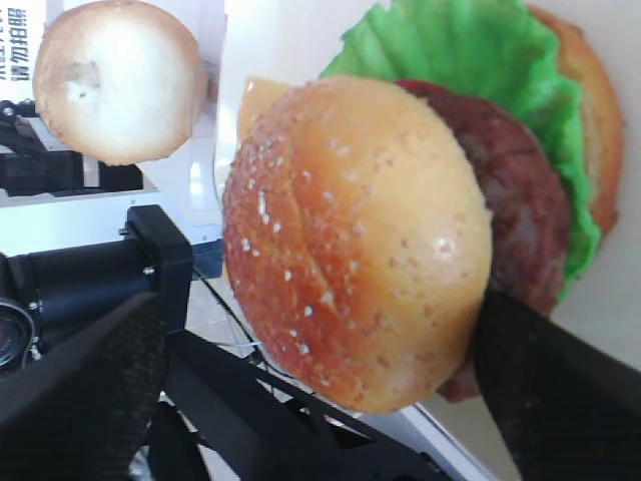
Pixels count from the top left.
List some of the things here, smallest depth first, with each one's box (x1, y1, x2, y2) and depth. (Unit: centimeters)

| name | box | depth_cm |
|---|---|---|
| brown meat patty | [399, 81, 572, 315] | 12.1 |
| green lettuce leaf | [322, 0, 601, 292] | 13.7 |
| yellow cheese slice | [237, 77, 292, 142] | 17.3 |
| white tray | [214, 0, 641, 479] | 24.8 |

